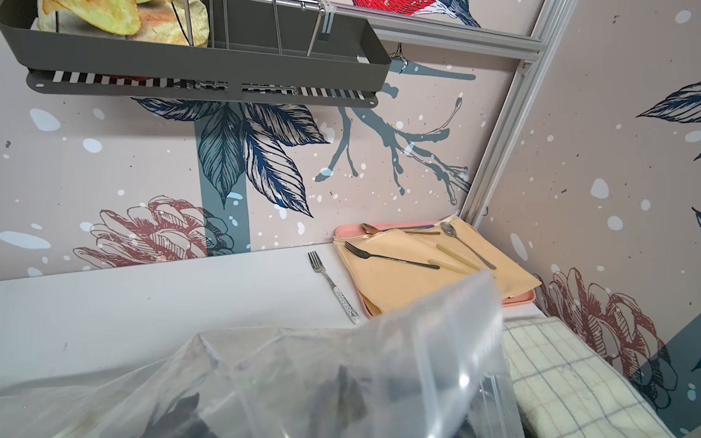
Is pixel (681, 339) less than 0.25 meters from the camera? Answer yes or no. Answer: No
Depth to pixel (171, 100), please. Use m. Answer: ~0.478 meters
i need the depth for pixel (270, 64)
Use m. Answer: ~0.341 meters
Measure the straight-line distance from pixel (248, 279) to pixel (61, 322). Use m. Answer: ~0.277 meters
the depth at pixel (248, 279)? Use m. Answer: ~0.563 meters
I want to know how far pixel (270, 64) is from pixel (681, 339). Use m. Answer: ~0.703 meters
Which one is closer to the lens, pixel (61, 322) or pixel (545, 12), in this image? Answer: Pixel (61, 322)
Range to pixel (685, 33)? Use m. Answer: ~0.460 meters
